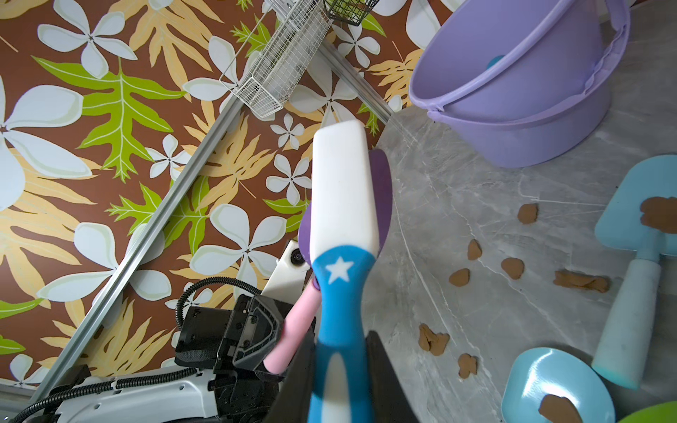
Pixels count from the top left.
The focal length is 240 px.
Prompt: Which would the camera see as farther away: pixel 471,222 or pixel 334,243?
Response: Pixel 471,222

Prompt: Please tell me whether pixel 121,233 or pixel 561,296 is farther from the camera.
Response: Pixel 121,233

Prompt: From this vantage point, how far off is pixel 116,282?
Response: 51.3 centimetres

